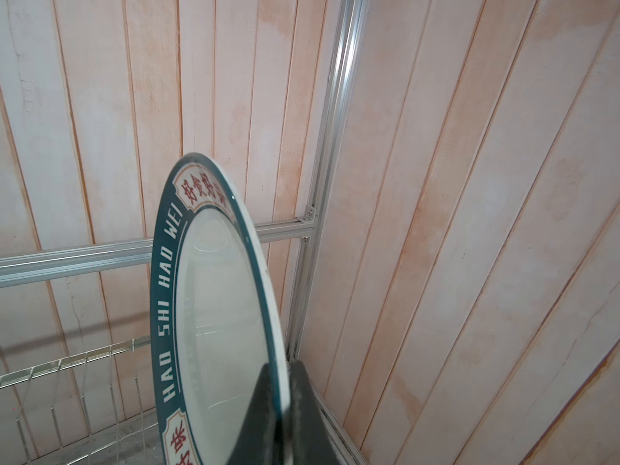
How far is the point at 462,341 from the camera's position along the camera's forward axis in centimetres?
42.3

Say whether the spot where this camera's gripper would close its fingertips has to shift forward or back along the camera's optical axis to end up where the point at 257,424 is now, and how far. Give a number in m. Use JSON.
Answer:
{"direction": "back", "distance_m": 0.029}

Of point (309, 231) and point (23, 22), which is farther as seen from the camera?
point (309, 231)

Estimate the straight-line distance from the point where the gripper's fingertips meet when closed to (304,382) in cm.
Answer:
1.8

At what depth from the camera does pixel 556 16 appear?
1.018ft

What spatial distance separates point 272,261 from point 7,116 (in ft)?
1.589

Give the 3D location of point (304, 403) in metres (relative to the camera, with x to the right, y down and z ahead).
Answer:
(-0.002, 0.044, 0.072)

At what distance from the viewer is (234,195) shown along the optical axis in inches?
3.75

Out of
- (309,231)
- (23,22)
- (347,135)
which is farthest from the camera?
(309,231)

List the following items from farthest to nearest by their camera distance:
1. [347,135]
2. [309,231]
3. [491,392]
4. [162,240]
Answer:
[309,231] → [347,135] → [491,392] → [162,240]

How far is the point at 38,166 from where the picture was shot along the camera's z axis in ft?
1.015

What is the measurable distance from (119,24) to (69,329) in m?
0.454

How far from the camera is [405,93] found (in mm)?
439

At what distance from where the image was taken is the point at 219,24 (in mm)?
376

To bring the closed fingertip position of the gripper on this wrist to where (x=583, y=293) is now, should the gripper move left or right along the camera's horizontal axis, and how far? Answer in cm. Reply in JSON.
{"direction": "right", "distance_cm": 30.6}

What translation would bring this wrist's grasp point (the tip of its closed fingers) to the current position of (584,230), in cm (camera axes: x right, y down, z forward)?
(30.2, -5.1, 22.1)

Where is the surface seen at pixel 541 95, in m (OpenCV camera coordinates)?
(0.259, -0.146, 0.326)

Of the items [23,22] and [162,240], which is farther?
[23,22]

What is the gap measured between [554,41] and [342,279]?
453mm

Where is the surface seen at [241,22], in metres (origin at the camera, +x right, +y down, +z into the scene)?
(-0.108, -0.308, 0.392)

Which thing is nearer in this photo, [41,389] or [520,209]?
[520,209]

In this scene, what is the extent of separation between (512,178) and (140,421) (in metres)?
0.761

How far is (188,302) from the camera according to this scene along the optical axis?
7.88 inches

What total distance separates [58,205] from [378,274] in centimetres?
53.9

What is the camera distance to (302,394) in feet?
0.249

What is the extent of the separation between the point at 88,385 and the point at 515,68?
816 millimetres

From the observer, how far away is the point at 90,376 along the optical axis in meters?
0.450
